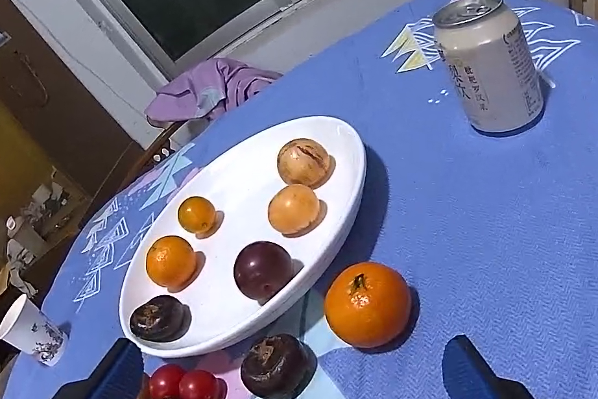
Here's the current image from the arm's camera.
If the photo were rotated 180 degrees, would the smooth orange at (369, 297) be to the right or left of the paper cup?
Left.
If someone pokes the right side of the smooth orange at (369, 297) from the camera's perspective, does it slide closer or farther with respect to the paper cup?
Closer.
